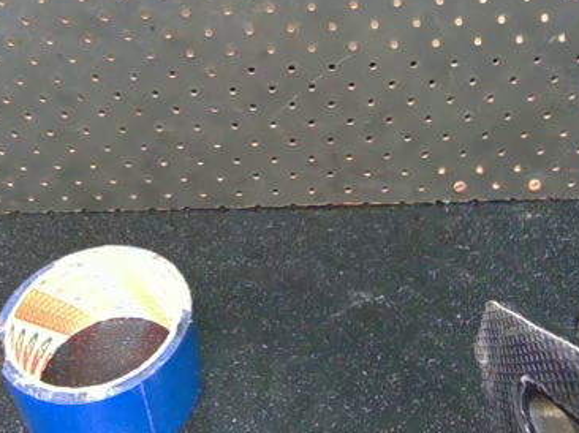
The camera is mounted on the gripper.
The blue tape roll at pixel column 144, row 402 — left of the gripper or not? Yes.
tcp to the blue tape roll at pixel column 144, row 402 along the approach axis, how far 6.7 centimeters.
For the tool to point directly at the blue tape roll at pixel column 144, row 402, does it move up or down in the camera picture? Down.
